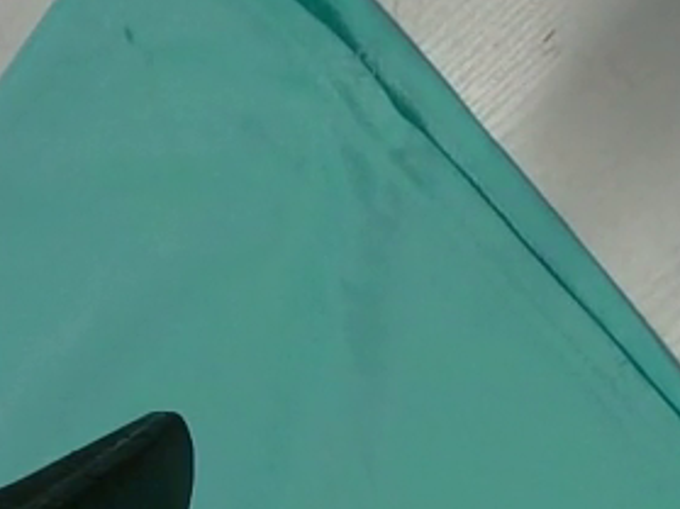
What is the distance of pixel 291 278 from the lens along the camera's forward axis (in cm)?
29.1

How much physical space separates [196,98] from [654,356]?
148mm

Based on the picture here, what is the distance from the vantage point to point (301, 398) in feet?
0.998

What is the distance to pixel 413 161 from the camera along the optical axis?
264 mm

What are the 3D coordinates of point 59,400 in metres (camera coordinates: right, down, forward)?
(-0.094, 0.050, 0.341)

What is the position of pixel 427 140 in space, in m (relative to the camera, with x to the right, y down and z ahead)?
(0.024, -0.031, 0.261)

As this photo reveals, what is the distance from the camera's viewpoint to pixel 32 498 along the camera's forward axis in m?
0.111

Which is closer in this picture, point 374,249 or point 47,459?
point 374,249

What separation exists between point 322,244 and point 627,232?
0.088 m

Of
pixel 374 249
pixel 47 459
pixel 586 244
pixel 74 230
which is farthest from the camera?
pixel 47 459

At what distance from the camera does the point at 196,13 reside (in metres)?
0.272

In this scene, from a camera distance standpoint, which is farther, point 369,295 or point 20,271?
point 20,271

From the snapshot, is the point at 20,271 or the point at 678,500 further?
the point at 20,271

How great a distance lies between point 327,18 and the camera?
0.261 meters

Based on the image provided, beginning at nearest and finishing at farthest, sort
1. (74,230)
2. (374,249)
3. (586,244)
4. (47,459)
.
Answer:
(586,244) < (374,249) < (74,230) < (47,459)

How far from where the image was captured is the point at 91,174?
0.304 metres

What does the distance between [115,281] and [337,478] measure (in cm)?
9.4

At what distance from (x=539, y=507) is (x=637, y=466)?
0.034m

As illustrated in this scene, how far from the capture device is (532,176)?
0.836ft

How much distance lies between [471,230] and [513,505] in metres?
0.089

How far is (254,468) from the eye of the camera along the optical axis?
0.320 meters

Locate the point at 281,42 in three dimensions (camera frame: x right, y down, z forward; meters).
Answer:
(-0.015, -0.057, 0.265)

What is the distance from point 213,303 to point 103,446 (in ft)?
0.567
